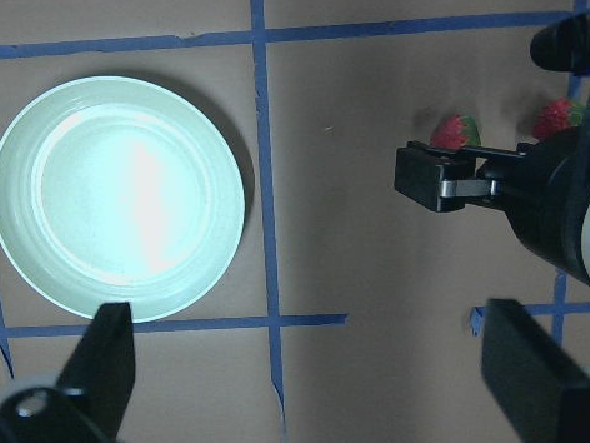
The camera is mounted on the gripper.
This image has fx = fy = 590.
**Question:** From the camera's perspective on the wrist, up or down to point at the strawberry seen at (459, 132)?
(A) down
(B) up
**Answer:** B

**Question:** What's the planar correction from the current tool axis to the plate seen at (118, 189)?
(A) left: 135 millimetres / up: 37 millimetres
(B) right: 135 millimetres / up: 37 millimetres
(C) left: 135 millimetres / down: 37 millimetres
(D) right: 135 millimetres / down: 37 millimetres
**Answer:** C

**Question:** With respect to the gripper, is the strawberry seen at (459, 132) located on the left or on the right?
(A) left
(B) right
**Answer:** B

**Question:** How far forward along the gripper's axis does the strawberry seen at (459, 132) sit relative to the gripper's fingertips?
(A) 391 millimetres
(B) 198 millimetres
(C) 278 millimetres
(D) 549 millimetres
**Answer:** C

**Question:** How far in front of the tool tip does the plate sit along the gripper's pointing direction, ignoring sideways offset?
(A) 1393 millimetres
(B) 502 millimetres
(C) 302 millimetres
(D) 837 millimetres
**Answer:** C

